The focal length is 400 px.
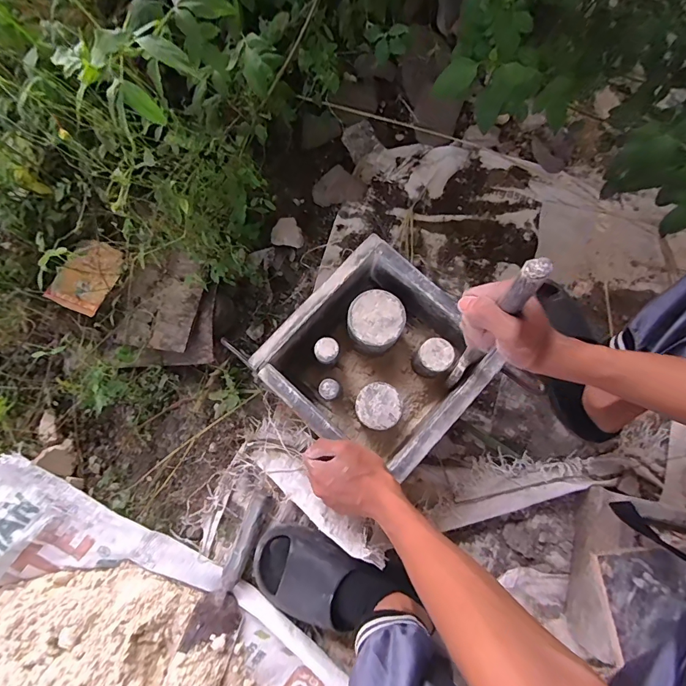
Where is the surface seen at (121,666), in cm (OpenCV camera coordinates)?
(-28.6, 41.8, 52.3)

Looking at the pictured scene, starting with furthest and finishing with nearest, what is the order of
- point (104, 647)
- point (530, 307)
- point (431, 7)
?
point (431, 7) > point (104, 647) > point (530, 307)

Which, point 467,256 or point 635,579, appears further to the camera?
point 467,256

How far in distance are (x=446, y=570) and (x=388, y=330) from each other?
289 mm

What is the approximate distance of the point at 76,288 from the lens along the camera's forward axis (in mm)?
600

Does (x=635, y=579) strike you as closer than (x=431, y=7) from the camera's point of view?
Yes

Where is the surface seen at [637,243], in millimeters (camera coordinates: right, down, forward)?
(484, -164, 669)

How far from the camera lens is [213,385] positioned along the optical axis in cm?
62.5

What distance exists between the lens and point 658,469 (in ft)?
2.040

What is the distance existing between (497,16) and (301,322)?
1.367 ft

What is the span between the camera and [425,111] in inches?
27.56

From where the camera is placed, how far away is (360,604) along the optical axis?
20.48 inches

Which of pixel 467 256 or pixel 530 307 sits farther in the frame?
pixel 467 256

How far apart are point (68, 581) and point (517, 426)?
695 millimetres

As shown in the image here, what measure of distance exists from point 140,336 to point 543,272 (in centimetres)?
55.2

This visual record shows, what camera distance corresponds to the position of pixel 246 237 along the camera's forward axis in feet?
1.969

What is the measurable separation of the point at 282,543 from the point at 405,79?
75.2 centimetres

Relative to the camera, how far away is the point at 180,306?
2.011 ft

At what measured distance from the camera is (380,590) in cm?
51.9

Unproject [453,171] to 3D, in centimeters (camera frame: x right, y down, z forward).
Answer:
(18.9, -29.2, 68.9)

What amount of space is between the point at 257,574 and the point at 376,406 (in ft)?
0.976

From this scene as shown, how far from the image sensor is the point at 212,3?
1.141ft

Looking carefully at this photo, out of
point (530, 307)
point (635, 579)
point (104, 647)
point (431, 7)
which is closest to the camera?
point (530, 307)
